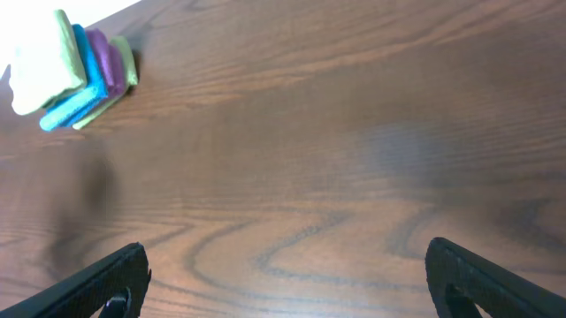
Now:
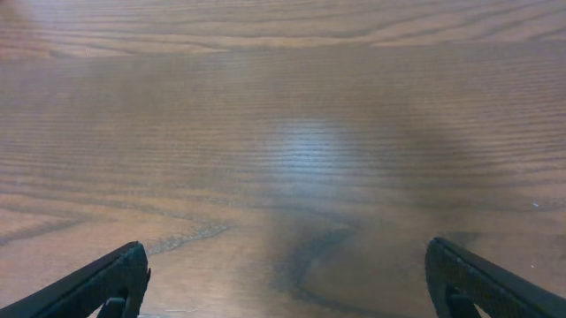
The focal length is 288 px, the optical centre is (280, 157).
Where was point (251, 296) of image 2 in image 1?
[373, 259]
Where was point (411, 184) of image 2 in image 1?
[485, 165]
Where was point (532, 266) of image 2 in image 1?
out of view
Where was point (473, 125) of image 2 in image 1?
[542, 104]
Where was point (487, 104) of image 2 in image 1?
[557, 80]
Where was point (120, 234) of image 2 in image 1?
[276, 228]
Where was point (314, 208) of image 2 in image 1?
[407, 194]
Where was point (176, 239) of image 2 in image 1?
[314, 227]
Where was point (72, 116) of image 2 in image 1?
[218, 151]
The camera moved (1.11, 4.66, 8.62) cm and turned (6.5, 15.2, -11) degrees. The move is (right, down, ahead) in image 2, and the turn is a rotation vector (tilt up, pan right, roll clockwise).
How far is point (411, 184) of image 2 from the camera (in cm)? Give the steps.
Match in image 1: (485, 165)
Lens distortion: small
Corrected for the turn = (485, 165) rotated by (-6.5, -15.2, 11) degrees = (381, 223)
Disparity in y = 223 − 184 = 39 px
Pixels from centre = 223 − 157 = 66 px
Depth = (focal length × move down − pixels from centre × move ahead) / disparity = (288 × 4.66 − 66 × 8.62) / 39 = (1342.08 − 568.92) / 39 = 773.16 / 39 = 19.8 cm
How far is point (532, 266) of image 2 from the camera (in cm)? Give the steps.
Match in image 1: out of view, so can't triangulate
Depth ≈ 16.5 cm
